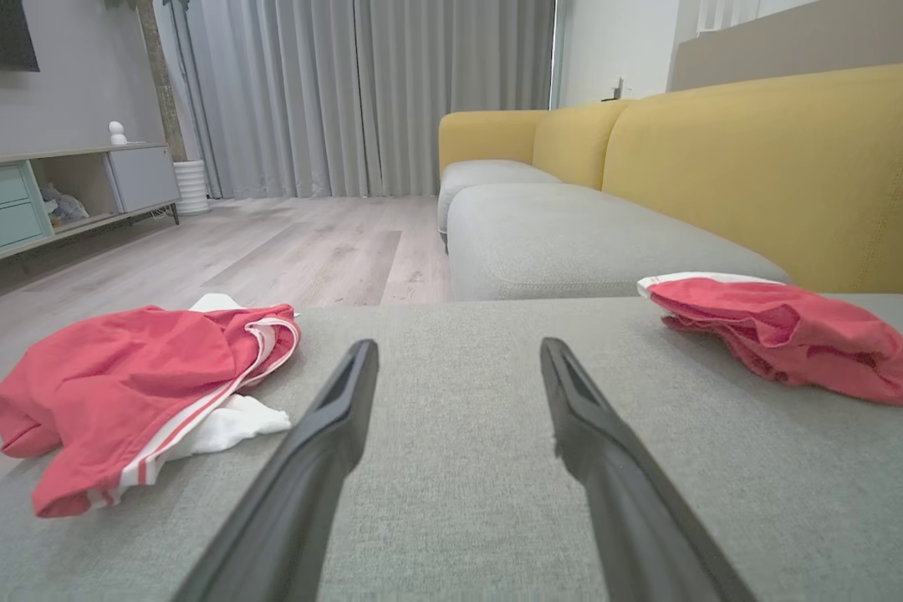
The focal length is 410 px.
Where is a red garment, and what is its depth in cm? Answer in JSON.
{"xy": [116, 385], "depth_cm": 23.5}
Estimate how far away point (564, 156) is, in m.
2.038
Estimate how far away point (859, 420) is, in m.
0.262
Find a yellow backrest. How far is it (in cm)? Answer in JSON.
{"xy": [826, 165], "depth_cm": 68.7}
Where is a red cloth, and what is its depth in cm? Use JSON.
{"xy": [803, 337], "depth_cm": 25.6}
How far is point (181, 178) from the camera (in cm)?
275.2
